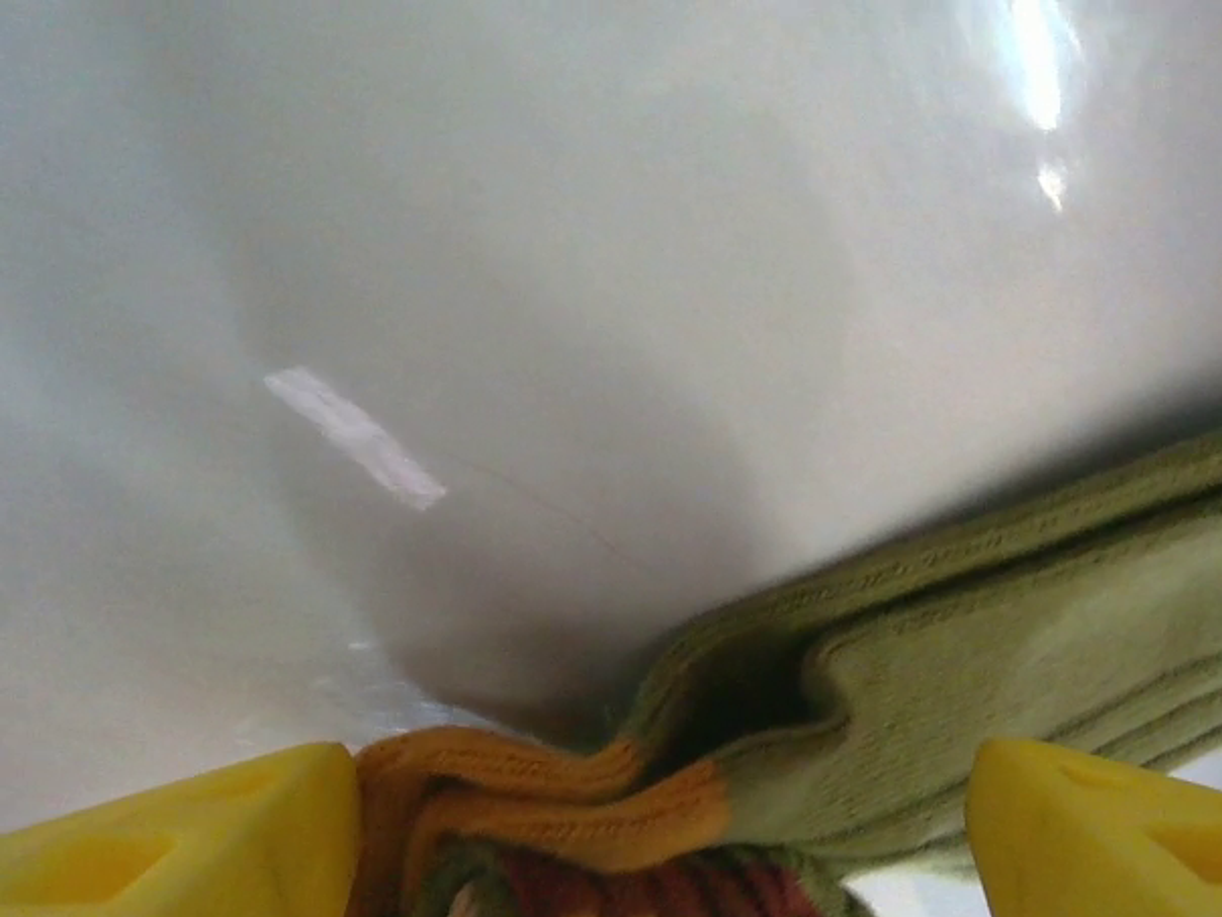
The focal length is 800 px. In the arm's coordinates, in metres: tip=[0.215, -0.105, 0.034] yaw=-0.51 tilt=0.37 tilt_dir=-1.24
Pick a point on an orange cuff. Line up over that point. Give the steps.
Orange cuff: pixel (547, 790)
Going straight down, the gripper lands at: (638, 710)
Offset right in the image ~ -0.014 m
Offset up in the image ~ -0.002 m
Image right, in the arm's axes = (cos(yaw), sin(yaw)) = (cos(-0.51), sin(-0.51)) = (0.873, -0.488)
Image up, in the arm's axes = (-sin(yaw), cos(yaw)) = (0.488, 0.873)
Move = offset right * image right + offset up * image up = -0.014 * (0.873, -0.488) + (-0.002) * (0.488, 0.873) = (-0.013, 0.005) m
New position = tip + move = (0.215, -0.105) + (-0.013, 0.005) = (0.202, -0.100) m
Distance to move = sqrt((-0.013)**2 + 0.005**2) = 0.014 m
Lined up already (within 0.02 m)? 0.014 < 0.02, so yes
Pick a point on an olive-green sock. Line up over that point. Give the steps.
Olive-green sock: pixel (1055, 648)
Going straight down, the gripper lands at: (638, 710)
Offset right in the image ~ 0.064 m
Offset up in the image ~ -0.009 m (measured in the arm's xy plane; from this camera angle, the point appears above the landing spot)
Image right, in the arm's axes = (cos(yaw), sin(yaw)) = (cos(-0.51), sin(-0.51)) = (0.873, -0.488)
Image up, in the arm's axes = (-sin(yaw), cos(yaw)) = (0.488, 0.873)
Move = offset right * image right + offset up * image up = 0.064 * (0.873, -0.488) + (-0.009) * (0.488, 0.873) = (0.051, -0.039) m
New position = tip + move = (0.215, -0.105) + (0.051, -0.039) = (0.266, -0.144) m
Distance to move = sqrt(0.051**2 + (-0.039)**2) = 0.064 m
Lined up already (within 0.02 m)? 0.064 >= 0.02, so no
